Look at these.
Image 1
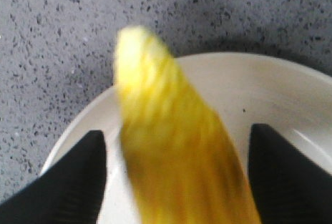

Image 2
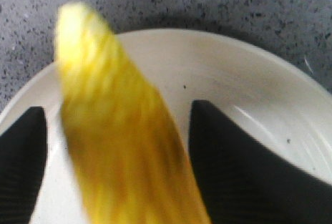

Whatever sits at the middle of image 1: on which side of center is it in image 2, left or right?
left
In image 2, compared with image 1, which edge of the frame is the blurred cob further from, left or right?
right
